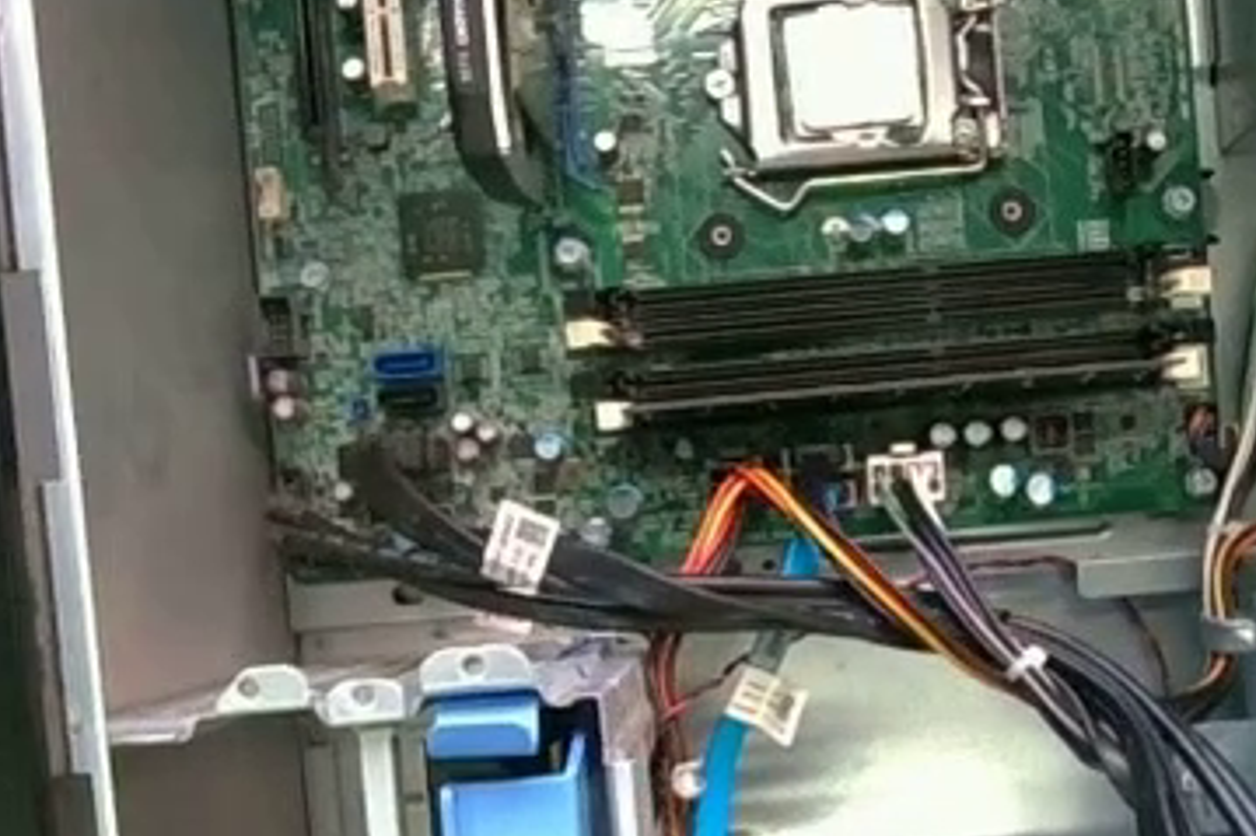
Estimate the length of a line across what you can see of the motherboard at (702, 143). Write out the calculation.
Physical size ~ 24.5 cm
Edge pixels: (246, 143), (1194, 143)
Apparent size = 1194 - 246 = 948 px
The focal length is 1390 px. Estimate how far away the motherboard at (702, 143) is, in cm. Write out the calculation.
Distance = focal length * physical size / apparent size = 1390 * 24.5 / 948 = 35.9 cm
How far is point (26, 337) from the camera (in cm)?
20.5
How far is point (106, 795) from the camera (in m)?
0.21
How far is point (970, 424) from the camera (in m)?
0.35
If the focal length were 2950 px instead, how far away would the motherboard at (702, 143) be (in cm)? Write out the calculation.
Distance = focal length * physical size / apparent size = 2950 * 24.5 / 948 = 76.2 cm
